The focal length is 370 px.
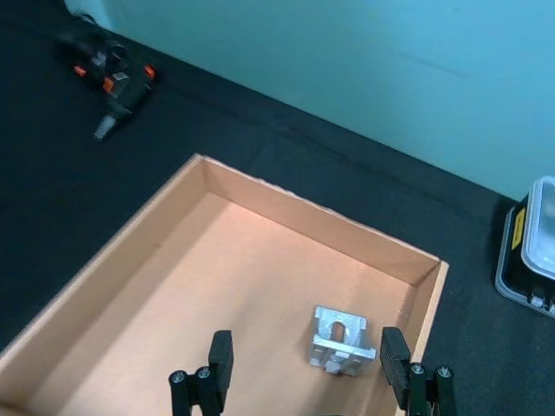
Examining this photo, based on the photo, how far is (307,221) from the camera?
283 mm

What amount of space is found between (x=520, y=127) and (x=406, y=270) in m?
0.422

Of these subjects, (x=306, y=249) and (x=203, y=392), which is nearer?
(x=203, y=392)

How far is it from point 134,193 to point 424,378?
10.54 inches

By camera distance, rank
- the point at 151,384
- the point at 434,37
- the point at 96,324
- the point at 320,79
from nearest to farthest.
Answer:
the point at 151,384
the point at 96,324
the point at 434,37
the point at 320,79

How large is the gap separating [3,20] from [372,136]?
592 mm

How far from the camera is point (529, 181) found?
23.43 inches

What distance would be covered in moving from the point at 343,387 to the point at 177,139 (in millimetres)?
263

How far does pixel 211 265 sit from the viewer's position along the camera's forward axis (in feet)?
0.903

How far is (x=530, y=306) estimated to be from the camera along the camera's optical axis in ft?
0.867

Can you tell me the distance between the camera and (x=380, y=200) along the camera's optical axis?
0.327 meters

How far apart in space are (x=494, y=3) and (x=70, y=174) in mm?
531

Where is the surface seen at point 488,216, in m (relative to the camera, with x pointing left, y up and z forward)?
(-0.186, -0.008, 0.321)

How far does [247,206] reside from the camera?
0.306m

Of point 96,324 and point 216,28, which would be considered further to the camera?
point 216,28

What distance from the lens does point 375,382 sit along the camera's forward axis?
231mm

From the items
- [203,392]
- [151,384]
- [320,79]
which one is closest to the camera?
[203,392]

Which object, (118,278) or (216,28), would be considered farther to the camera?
(216,28)

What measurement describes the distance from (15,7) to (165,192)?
43.4 cm

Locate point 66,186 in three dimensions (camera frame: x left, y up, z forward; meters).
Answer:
(0.183, 0.018, 0.317)

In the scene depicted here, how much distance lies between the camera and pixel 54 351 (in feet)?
0.724

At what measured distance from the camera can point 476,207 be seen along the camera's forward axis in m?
0.327

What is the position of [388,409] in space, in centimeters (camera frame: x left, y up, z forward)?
(-6.1, -11.1, 19.9)
